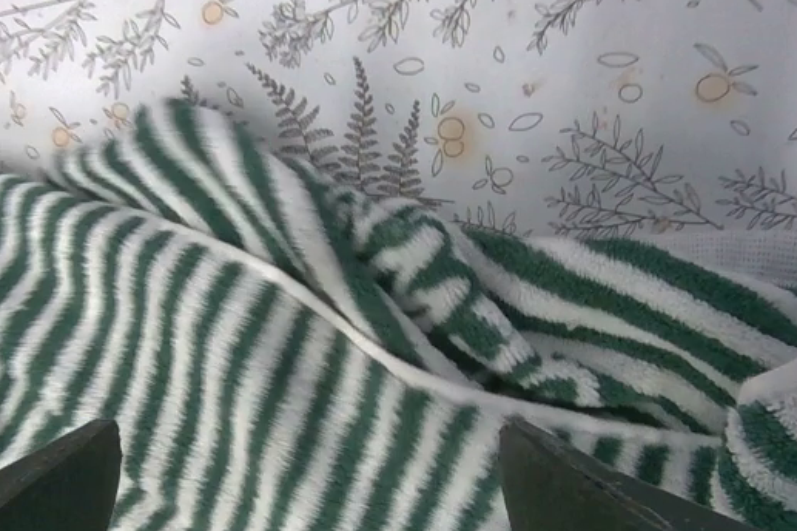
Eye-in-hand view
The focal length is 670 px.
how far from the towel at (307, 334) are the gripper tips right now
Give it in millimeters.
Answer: 83 mm
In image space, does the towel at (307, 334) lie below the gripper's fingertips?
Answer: no
